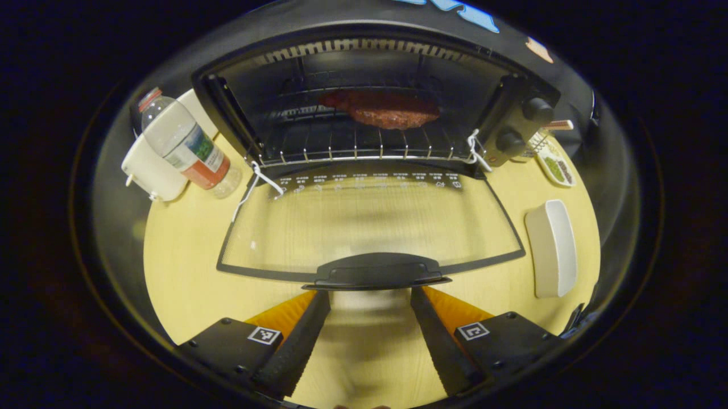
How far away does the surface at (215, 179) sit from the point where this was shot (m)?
about 0.181 m
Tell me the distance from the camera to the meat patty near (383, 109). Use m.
about 0.171 m
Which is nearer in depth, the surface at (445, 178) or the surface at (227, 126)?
the surface at (227, 126)
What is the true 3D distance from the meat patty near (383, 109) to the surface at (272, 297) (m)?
about 0.261 m
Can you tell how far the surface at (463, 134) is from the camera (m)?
about 0.171 m
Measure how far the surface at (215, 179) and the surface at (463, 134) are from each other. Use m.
about 0.320 m
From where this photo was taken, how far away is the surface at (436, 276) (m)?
about 0.118 m
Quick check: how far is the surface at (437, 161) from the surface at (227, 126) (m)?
about 0.241 m
